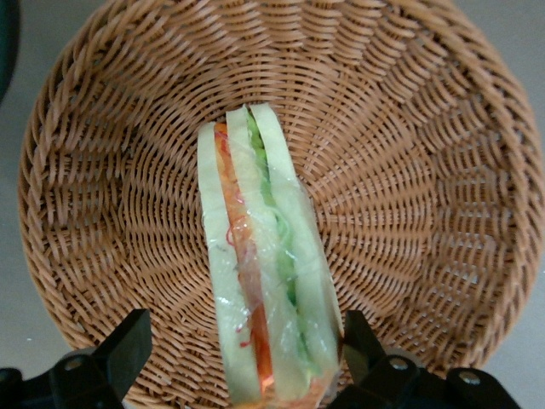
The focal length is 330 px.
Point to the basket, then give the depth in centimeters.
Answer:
(426,170), 21.2 centimeters

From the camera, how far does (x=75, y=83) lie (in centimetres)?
17.2

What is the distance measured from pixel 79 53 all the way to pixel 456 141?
20.9 centimetres

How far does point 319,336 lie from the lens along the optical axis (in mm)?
137

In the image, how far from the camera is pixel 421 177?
213mm

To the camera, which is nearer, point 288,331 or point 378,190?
point 288,331

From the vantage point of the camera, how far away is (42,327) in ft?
0.90

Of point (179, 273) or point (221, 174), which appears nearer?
point (221, 174)

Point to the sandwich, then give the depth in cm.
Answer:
[260, 290], 13.8 cm

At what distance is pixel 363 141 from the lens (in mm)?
210

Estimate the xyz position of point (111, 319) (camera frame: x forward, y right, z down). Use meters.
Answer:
(0.223, -0.111, 0.075)

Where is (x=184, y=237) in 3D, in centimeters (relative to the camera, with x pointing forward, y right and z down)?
(23.3, -6.4, 2.0)

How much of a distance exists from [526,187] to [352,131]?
0.10 metres

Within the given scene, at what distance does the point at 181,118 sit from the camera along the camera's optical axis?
214 millimetres

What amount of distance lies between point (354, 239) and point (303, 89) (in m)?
0.10

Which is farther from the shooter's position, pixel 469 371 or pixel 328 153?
pixel 328 153

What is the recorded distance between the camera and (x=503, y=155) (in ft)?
0.56

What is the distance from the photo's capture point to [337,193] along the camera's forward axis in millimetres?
219

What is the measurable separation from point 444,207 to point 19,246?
0.31 meters
